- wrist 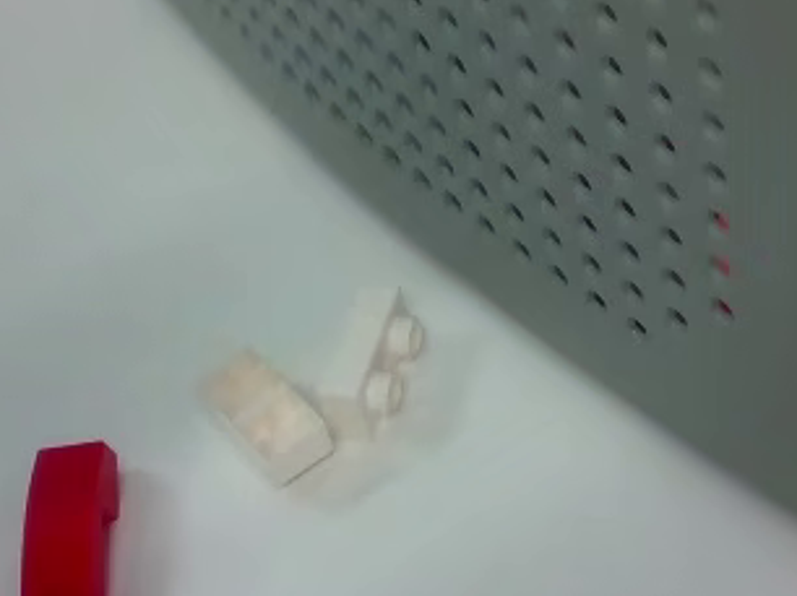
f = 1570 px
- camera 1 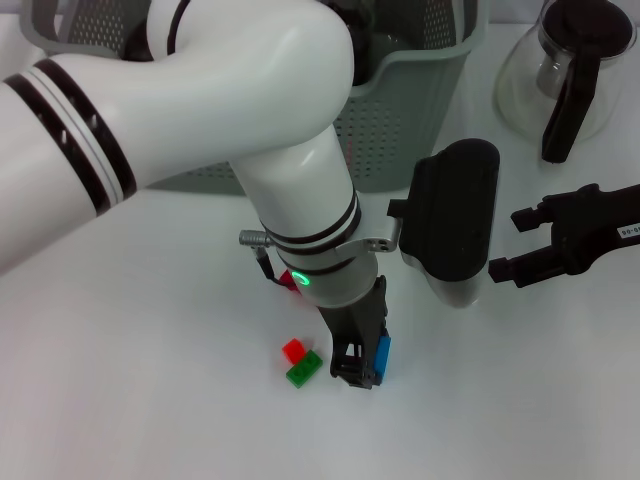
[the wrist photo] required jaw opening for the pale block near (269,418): 1.7 cm.
